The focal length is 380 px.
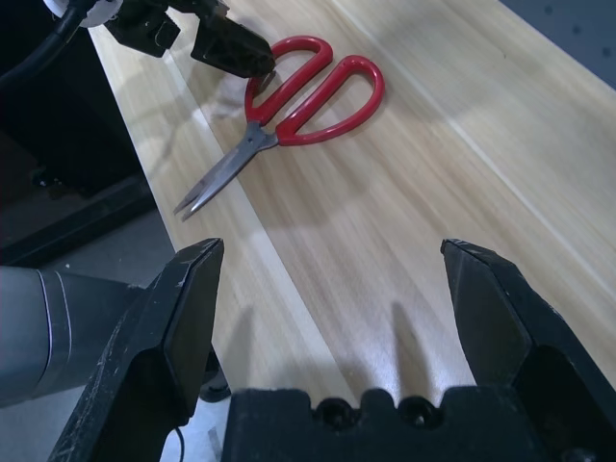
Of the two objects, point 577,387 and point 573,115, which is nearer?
point 577,387

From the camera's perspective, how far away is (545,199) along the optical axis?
214mm

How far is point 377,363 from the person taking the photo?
186mm

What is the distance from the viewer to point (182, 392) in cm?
8.6

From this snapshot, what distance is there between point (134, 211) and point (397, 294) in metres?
0.850

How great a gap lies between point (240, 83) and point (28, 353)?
234mm

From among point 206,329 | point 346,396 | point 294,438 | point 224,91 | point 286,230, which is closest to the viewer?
point 294,438

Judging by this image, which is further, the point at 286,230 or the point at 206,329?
the point at 286,230

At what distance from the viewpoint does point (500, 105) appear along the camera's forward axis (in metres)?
0.247

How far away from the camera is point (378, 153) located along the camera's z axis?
0.789 ft

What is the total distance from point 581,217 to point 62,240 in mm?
975

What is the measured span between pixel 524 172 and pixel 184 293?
0.211 m

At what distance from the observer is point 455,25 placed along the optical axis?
0.283m

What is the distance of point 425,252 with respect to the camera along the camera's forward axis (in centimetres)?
20.8

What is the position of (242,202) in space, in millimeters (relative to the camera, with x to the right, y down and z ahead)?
(-37, -16, 234)

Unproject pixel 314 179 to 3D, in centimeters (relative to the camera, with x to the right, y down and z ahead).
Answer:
(0.7, -3.1, 23.6)

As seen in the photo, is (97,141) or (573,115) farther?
(97,141)

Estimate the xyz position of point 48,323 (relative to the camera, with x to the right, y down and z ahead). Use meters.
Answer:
(-0.176, 0.066, 0.262)

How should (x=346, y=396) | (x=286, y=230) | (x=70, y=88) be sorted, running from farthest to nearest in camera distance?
(x=70, y=88) > (x=286, y=230) > (x=346, y=396)

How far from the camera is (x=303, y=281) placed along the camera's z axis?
0.682 feet

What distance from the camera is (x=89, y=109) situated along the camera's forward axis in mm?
779

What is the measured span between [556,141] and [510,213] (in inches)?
2.36

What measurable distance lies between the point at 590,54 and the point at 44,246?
1.008 m
